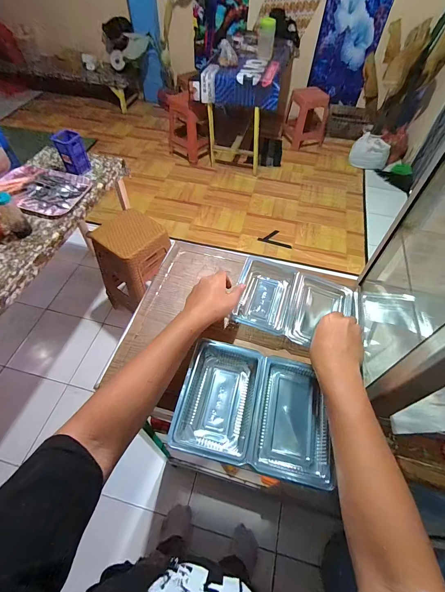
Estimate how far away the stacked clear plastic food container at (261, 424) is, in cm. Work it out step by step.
Edge pixels: (167, 433), (335, 478)
Real span ≈ 28.6 cm
Span in pixels = √((335 − 167)² + (478 − 433)²) = 174 px
Focal length ≈ 290 px
Distance = focal length × real span / span in pixels = 290 × 28.6 / 174 = 47.7 cm
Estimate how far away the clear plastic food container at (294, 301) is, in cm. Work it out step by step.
Edge pixels: (240, 273), (357, 315)
Real span ≈ 26.9 cm
Span in pixels = √((357 − 240)² + (315 − 273)²) = 124 px
Distance = focal length × real span / span in pixels = 290 × 26.9 / 124 = 62.9 cm
